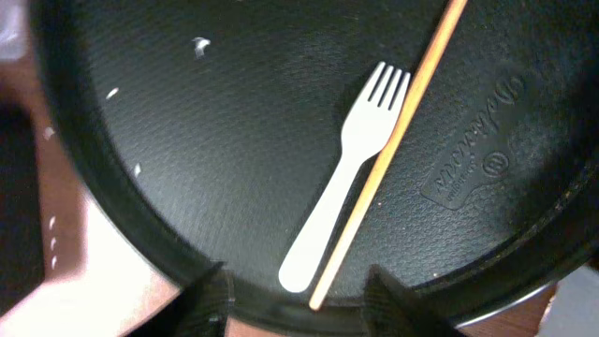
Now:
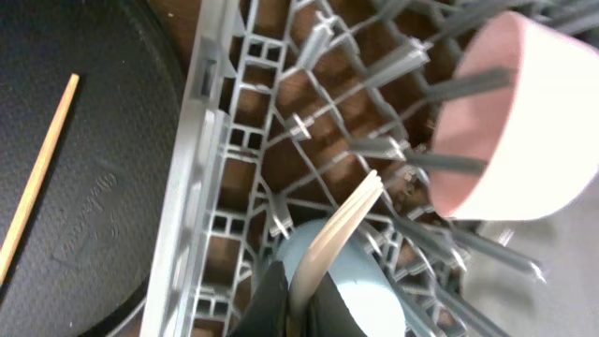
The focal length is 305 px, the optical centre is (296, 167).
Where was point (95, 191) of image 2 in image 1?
[489, 104]
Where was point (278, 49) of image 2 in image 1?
out of view
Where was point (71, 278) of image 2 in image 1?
[441, 219]
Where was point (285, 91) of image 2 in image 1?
out of view
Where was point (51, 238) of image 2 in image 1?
[421, 168]
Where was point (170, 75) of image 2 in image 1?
out of view
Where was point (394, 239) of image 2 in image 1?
out of view
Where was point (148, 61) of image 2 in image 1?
out of view
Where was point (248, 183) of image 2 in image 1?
out of view
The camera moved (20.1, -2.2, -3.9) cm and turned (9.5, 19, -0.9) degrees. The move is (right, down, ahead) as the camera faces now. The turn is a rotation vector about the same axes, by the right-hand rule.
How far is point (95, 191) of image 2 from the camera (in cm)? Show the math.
Same point in image 1: (489, 104)
Lens distortion: small
Corrected for the turn = (489, 104) rotated by (-9.5, -19, 0.9) degrees = (367, 162)
Disparity in x = 367 - 95 = 272 px
Pixels from centre = 367 - 296 = 71 px
Depth = (focal length × move right - pixels from centre × move ahead) / disparity = (305 × 20.1 - 71 × (-3.9)) / 272 = (6130.5 - (-276.9)) / 272 = 6407.4 / 272 = 23.6 cm
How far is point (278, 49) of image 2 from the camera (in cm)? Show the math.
Same point in image 1: out of view, so can't triangulate
Estimated depth ≈ 23.7 cm
